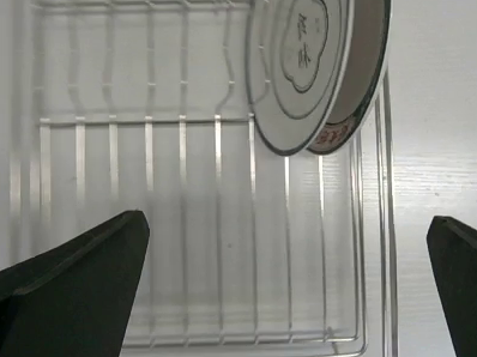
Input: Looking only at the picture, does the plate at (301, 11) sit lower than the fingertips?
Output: No
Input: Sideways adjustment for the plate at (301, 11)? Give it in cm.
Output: Right: 1.1 centimeters
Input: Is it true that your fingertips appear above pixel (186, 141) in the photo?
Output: No
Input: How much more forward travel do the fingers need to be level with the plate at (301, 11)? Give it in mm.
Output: Approximately 226 millimeters
